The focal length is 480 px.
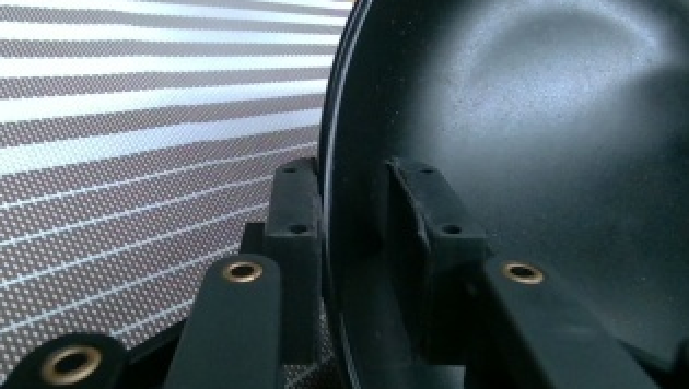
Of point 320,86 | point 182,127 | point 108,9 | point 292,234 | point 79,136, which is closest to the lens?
point 292,234

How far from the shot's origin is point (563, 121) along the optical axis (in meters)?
0.17

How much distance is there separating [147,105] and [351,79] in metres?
0.12

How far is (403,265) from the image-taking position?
0.303 feet

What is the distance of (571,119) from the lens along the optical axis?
16.9 centimetres

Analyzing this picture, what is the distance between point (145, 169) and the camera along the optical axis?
173mm

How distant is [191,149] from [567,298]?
0.16 metres

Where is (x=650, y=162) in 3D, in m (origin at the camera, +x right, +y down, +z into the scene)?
(0.108, -0.011, 0.175)

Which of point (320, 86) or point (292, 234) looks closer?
point (292, 234)

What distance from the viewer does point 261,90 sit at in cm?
24.8

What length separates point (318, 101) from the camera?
0.889 ft

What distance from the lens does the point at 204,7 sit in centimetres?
27.1

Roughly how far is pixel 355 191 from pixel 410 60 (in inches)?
1.91

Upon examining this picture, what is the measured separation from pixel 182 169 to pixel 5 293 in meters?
0.08

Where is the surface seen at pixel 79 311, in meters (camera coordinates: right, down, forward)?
(-0.075, 0.033, 0.130)

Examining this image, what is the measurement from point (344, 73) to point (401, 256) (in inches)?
1.88

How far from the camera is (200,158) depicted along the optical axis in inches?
7.58

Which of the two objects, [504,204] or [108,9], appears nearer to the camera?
[504,204]

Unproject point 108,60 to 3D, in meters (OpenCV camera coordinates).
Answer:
(-0.105, -0.060, 0.200)

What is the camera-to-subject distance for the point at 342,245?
105mm

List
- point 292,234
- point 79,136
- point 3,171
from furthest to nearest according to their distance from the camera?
point 79,136 → point 3,171 → point 292,234

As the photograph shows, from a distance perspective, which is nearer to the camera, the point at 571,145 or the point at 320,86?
the point at 571,145

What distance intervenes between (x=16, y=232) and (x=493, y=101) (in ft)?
0.51
